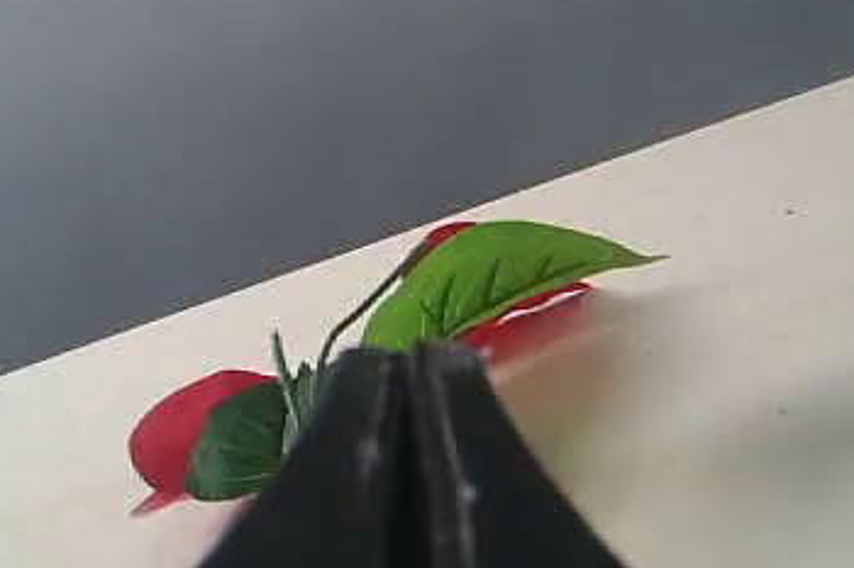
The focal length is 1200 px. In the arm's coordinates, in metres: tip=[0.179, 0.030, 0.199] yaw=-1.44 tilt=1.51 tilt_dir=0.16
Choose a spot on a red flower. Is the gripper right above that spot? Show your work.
Red flower: at (491, 271)
Where the gripper would land: below the picture
Error right in the picture ≈ -0.031 m
Error up in the picture ≈ 0.287 m
Picture right, in the arm's axes = (cos(yaw), sin(yaw)) = (cos(-1.44), sin(-1.44)) = (0.130, -0.991)
Picture up, in the arm's axes = (-sin(yaw), cos(yaw)) = (0.991, 0.130)
Move = error right · picture right + error up · picture up = -0.031 · (0.130, -0.991) + 0.287 · (0.991, 0.130) = (0.280, 0.068) m
Target = tip + move = (0.179, 0.030) + (0.280, 0.068) = (0.459, 0.098) m
Length of the move = √(0.280² + 0.068²) = 0.288 m
Lined up (within 0.02 m)? 0.288 ≥ 0.02, so no
